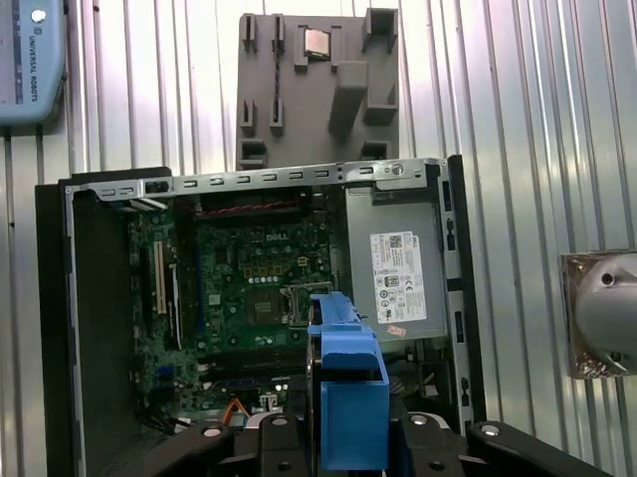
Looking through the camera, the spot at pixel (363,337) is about 13.3 cm away.
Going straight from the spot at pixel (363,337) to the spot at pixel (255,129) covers 41.7 cm.
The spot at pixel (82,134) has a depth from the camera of 50.4 cm.
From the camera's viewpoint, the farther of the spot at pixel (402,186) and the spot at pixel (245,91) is the spot at pixel (245,91).
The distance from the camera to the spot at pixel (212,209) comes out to 34.4 cm.
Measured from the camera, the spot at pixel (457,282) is 33.5 cm away.
